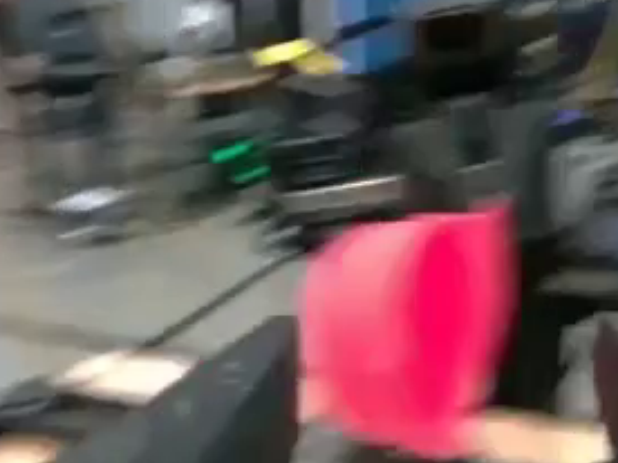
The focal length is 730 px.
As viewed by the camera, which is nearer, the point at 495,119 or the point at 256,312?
the point at 495,119

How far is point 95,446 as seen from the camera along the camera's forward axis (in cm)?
6.9

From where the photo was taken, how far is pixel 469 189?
29.5cm

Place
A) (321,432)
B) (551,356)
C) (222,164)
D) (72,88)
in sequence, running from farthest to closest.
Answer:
(222,164), (72,88), (551,356), (321,432)

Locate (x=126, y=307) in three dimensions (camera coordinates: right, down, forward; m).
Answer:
(-0.816, 0.346, 3.389)

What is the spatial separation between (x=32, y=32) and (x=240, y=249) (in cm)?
170.4

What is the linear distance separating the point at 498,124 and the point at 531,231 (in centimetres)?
5.3

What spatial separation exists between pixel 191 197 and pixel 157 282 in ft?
4.885

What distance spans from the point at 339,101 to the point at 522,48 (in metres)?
0.199

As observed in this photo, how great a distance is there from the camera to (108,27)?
14.936 feet

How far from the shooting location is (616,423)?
0.309ft

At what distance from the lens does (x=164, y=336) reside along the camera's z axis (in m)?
3.064

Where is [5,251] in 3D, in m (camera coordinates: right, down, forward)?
(-1.663, 0.112, 4.192)

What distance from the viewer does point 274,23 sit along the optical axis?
3.375 ft

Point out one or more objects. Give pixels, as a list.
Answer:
- red cup (413, 327)

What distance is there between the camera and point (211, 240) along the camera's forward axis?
4377 mm

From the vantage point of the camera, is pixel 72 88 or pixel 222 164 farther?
pixel 222 164

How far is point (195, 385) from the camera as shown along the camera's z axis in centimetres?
8.2
